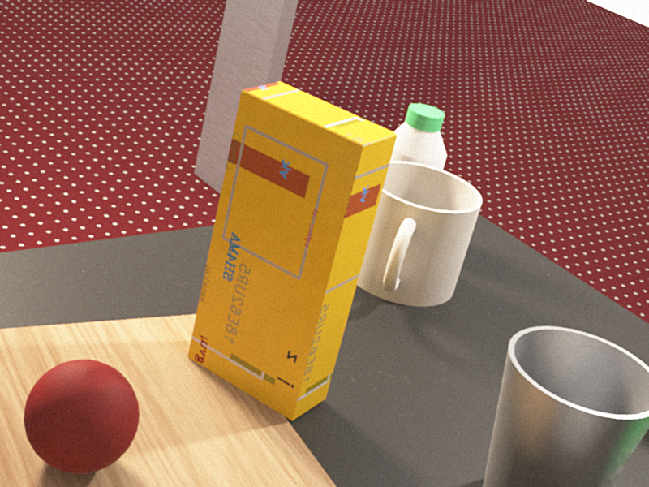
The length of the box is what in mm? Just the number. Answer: 186
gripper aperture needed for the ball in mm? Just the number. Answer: 57
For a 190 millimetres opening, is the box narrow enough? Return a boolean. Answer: true
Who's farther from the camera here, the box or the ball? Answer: box
